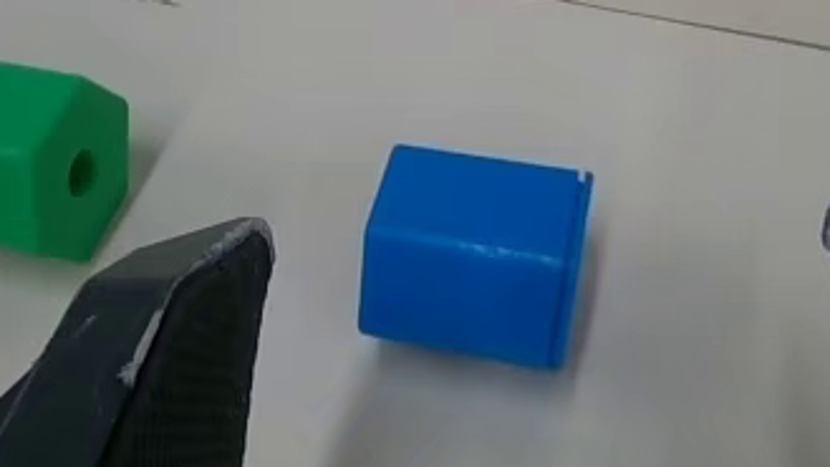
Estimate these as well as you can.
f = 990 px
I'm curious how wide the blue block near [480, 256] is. approximately 2.9 cm
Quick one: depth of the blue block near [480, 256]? approximately 13.2 cm
